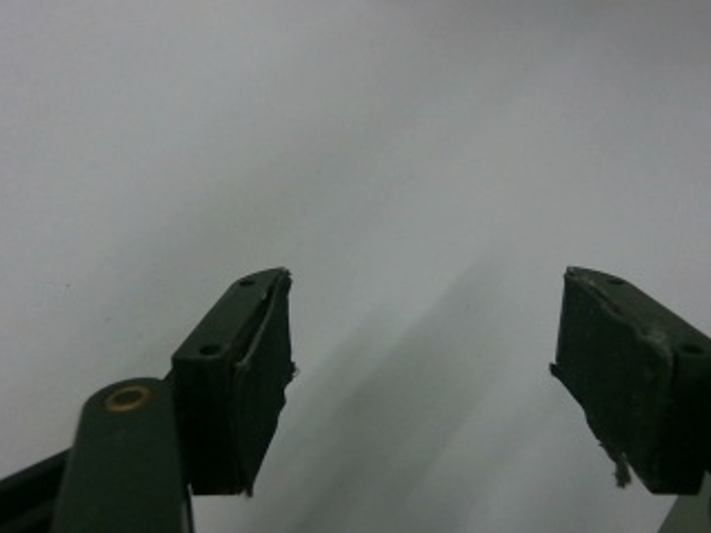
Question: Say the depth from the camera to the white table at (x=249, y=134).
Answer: I'd estimate 165 millimeters.

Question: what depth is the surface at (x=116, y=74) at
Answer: About 178 millimeters.

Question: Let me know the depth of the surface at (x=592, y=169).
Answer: Around 155 millimeters.

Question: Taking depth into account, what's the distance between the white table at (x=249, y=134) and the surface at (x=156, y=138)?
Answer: 31 millimeters

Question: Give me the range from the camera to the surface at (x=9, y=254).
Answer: It's 149 millimeters away.

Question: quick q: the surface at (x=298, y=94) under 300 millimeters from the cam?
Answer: yes

